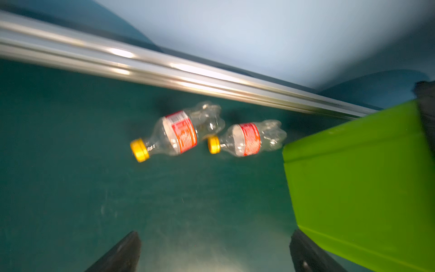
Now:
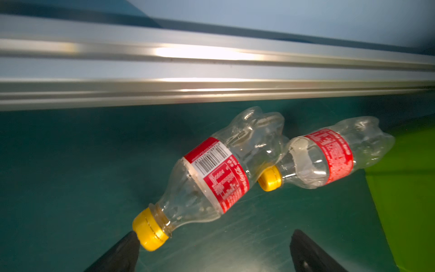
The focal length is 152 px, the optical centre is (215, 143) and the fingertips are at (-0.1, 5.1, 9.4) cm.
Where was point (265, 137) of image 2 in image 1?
[210, 117]
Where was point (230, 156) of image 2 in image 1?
[187, 118]
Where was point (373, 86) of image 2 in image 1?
[279, 102]
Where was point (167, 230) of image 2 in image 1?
[149, 152]
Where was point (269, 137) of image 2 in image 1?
[212, 117]
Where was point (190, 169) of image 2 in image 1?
[165, 120]
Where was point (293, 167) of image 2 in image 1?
[227, 140]
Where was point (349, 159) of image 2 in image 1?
[257, 138]
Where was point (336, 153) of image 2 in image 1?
[250, 134]
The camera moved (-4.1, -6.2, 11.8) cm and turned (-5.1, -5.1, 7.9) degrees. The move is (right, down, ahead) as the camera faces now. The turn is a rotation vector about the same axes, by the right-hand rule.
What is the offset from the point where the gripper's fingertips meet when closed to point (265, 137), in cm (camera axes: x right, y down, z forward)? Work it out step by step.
Match in image 1: (210, 117)
Lens distortion: small
Corrected for the turn = (210, 117) rotated by (5.1, 5.1, -7.9) degrees = (219, 103)
Shift in x = 219 - 265 = -46 px
Pixels from centre = 219 - 215 = 4 px
Depth = (focal length * move right - pixels from centre * move ahead) / shift = (152 * (-4.1) - 4 * 11.8) / (-46) = (-623.2 - 47.2) / (-46) = -670.4 / (-46) = 14.6 cm
Right of the camera = (x - centre x) * depth / focal length = (265 - 215) * 14.6 / 152 = 4.8 cm
Down from the camera = (y - centre y) * depth / focal length = (137 - 143) * 14.6 / 152 = -0.6 cm
From the fingertips = (right, down, depth) - fingertips = (4.8, -0.6, 14.6) - (-0.1, 5.1, 9.4) = (4.9, -5.7, 5.2) cm
Between the fingers? no
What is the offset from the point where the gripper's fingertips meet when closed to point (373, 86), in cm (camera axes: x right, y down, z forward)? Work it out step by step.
Match in image 1: (279, 102)
Lens distortion: small
Corrected for the turn = (279, 102) rotated by (5.1, 5.1, -7.9) degrees = (290, 75)
Shift in x = 290 - 373 = -83 px
Pixels from centre = 290 - 215 = 75 px
Depth = (focal length * move right - pixels from centre * move ahead) / shift = (152 * (-4.1) - 75 * 11.8) / (-83) = (-623.2 - 885) / (-83) = -1508.2 / (-83) = 18.2 cm
Right of the camera ≈ 19.0 cm
Down from the camera ≈ -6.5 cm
From the fingertips = (right, down, depth) - fingertips = (19.0, -6.5, 18.2) - (-0.1, 5.1, 9.4) = (19.1, -11.6, 8.8) cm
Between the fingers? no
